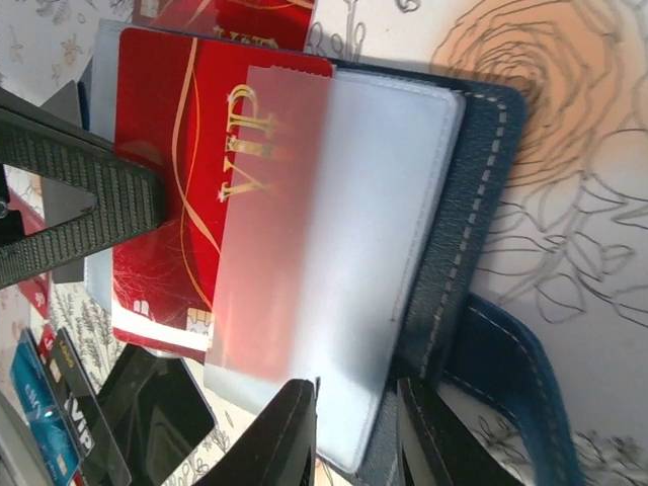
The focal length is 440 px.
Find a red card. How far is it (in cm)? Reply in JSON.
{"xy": [182, 136], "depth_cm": 10.9}
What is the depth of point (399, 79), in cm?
9.2
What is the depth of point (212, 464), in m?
0.157
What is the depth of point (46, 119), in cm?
11.3
